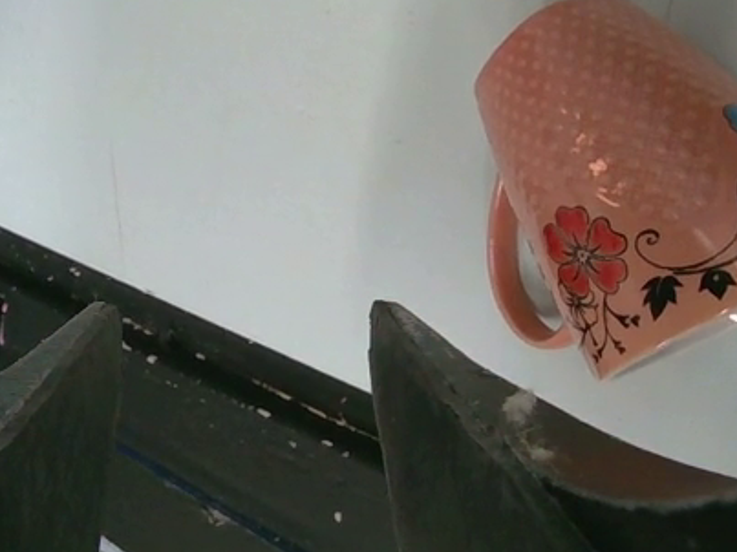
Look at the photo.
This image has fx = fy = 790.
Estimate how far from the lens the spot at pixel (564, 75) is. 24 cm
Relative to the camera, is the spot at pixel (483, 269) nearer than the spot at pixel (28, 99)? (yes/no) yes
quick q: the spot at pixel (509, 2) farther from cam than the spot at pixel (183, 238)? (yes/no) no
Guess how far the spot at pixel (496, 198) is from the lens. 30 cm
